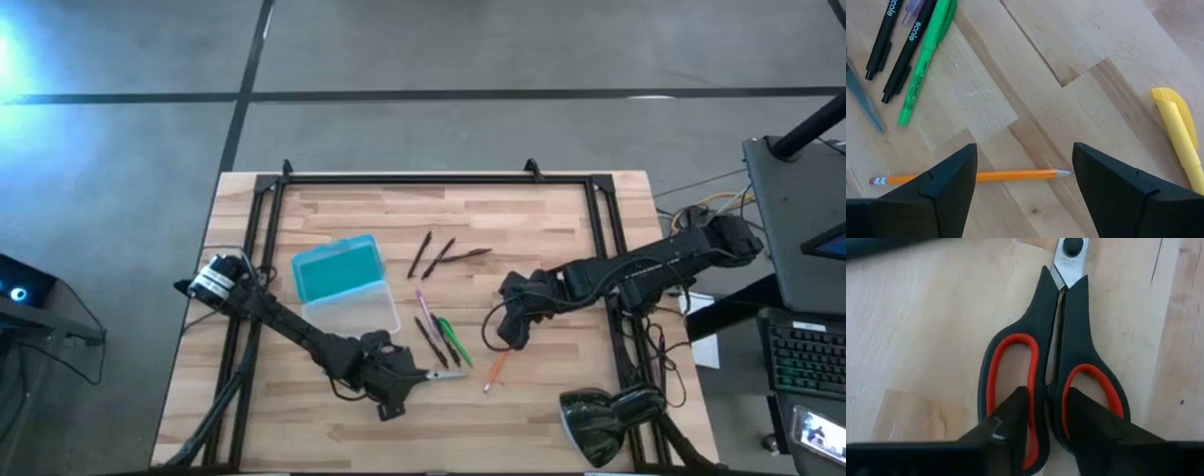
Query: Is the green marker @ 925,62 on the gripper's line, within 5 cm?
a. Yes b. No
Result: b
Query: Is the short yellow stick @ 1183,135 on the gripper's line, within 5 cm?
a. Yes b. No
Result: b
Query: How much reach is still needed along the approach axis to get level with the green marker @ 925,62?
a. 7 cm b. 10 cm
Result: b
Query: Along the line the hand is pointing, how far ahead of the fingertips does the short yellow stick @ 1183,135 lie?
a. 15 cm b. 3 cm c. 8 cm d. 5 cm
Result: d
